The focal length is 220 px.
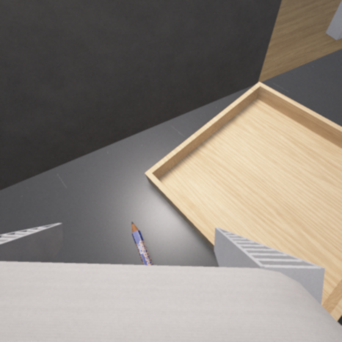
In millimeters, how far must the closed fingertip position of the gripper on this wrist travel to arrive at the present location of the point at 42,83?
586

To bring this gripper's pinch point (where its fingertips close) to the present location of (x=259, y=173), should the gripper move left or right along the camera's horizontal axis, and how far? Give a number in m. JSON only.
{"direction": "right", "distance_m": 0.140}

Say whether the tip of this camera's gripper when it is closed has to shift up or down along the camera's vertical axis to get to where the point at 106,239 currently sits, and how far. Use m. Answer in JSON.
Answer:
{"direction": "down", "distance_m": 0.043}

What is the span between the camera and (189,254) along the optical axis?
25.8 cm

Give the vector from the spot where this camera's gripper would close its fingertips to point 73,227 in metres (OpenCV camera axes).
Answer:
(-0.107, 0.031, 0.144)

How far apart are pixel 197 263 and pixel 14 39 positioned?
0.575 meters

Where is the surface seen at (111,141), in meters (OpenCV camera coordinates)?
(-0.228, -0.113, 0.834)

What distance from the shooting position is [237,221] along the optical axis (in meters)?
0.267

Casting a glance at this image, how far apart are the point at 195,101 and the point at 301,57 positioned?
143.3 centimetres

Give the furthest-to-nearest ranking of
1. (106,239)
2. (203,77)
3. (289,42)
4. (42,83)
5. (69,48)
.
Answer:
1. (289,42)
2. (203,77)
3. (42,83)
4. (69,48)
5. (106,239)

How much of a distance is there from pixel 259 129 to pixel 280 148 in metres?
0.043

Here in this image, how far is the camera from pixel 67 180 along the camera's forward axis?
326 millimetres

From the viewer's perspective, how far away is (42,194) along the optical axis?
12.55 inches

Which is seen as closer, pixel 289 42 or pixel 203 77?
pixel 203 77

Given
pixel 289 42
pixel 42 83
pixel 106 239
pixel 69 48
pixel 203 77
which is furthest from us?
pixel 289 42

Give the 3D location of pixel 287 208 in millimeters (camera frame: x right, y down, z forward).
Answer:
(143, 45, 268)

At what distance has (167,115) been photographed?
0.846 metres

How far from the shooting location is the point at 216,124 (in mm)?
322

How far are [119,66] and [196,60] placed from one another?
9.86 inches

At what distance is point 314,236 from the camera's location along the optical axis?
0.250m

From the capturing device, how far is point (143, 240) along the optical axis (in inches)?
10.45

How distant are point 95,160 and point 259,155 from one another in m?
0.245

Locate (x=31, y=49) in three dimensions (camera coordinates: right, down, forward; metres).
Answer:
(-0.315, -0.276, 0.494)

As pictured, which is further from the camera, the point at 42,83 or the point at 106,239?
the point at 42,83

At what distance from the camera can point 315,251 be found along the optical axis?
24.2 cm

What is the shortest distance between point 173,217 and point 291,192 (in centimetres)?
15.4

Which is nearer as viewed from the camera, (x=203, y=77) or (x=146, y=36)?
(x=146, y=36)
